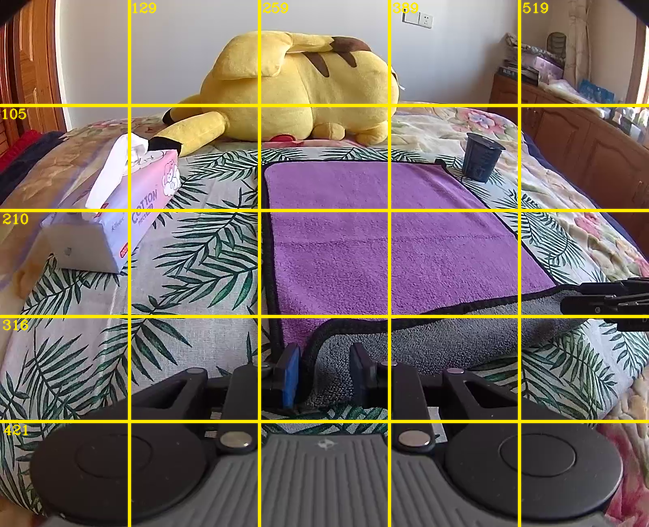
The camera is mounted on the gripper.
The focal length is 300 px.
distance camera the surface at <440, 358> 0.168 m
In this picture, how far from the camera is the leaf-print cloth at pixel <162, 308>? 0.188 m
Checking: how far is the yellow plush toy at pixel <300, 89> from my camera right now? 0.445 m
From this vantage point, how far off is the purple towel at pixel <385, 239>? 0.264 m
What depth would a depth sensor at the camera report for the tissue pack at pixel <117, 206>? 0.195 m
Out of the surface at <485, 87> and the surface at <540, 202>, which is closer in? the surface at <540, 202>
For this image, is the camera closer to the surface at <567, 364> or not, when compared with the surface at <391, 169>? yes
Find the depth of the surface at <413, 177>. 0.372 m
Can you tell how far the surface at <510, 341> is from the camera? 0.183 m
